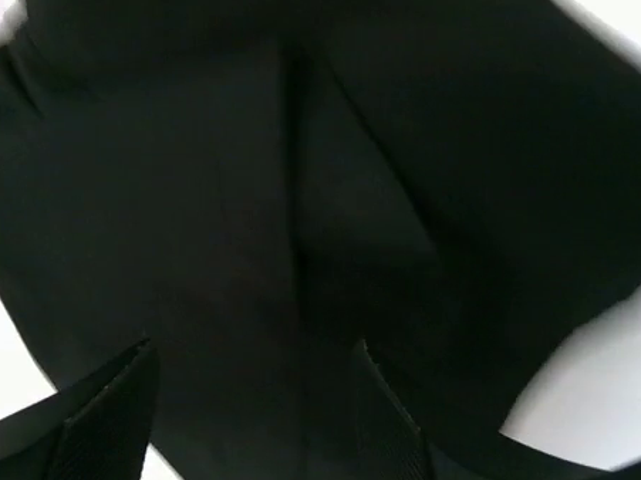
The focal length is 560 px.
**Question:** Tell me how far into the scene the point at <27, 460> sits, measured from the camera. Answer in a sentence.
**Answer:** From where the picture was taken, the point at <27, 460> is about 0.067 metres away.

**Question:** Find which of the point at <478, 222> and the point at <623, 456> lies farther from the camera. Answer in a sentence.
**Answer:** For the point at <478, 222> versus the point at <623, 456>, the deeper object is the point at <623, 456>.

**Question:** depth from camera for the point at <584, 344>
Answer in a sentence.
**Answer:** The camera depth at the point at <584, 344> is 0.217 metres.

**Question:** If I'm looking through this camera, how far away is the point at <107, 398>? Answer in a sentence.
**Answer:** The distance from the camera to the point at <107, 398> comes out to 0.099 metres.

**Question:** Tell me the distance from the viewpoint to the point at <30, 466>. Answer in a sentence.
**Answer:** Looking through the camera, the point at <30, 466> is about 0.067 metres away.

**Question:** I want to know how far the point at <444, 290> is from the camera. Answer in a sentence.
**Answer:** Measured from the camera, the point at <444, 290> is 0.206 metres away.

